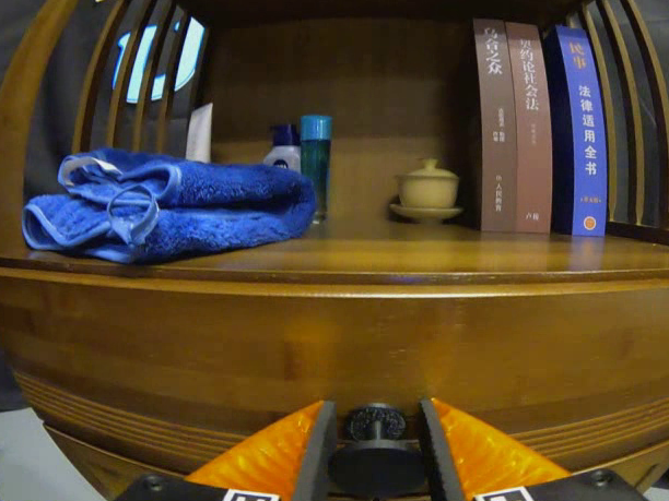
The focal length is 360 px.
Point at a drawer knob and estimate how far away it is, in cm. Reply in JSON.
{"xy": [375, 451], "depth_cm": 10.6}
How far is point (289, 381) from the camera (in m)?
0.13
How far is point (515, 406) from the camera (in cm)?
13.4
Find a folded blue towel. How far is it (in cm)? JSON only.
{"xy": [169, 203], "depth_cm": 16.0}
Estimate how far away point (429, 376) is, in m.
0.13
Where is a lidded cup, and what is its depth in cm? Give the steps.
Pixel: (427, 189)
Endpoints: (398, 191), (457, 191)
Span in the image = 457 - 398 = 59 px
Physical span: about 6.5 cm
Distance = focal length * physical span / span in the image = 360 * 6.5 / 59 = 39.7 cm
